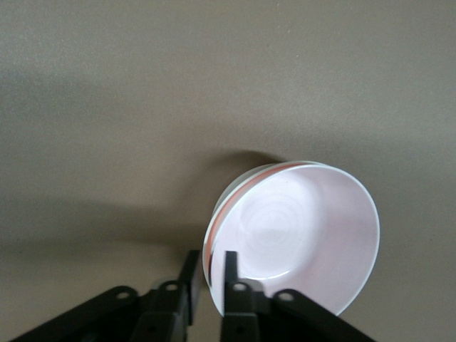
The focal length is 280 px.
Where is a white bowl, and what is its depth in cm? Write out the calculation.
Position in the image: (298, 221)
Edges: (205, 236), (378, 238)
Span in pixels = √((378 - 205)² + (238 - 236)²) = 173 px
True span ≈ 11.2 cm
Distance = focal length · true span / span in pixels = 280 · 11.2 / 173 = 18.1 cm
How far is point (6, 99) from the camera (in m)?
0.16
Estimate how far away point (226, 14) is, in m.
0.17
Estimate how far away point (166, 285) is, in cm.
12.0
